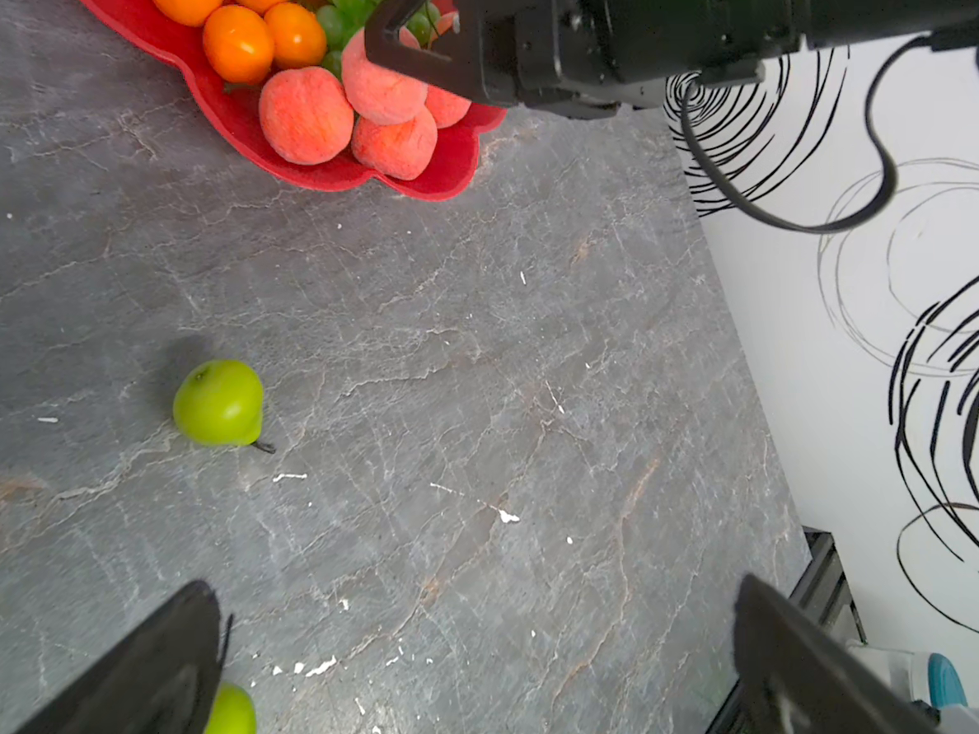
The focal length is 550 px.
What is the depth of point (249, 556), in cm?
22.6
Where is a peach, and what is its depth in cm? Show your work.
Pixel: (306, 114)
Edges: (265, 136), (344, 95)
Apparent size = √((344 − 265)² + (136 − 95)²) = 89 px
Real size ≈ 3.9 cm
Depth = focal length × real size / apparent size = 550 × 3.9 / 89 = 24.1 cm
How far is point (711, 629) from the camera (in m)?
0.427
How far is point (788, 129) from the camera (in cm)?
62.5
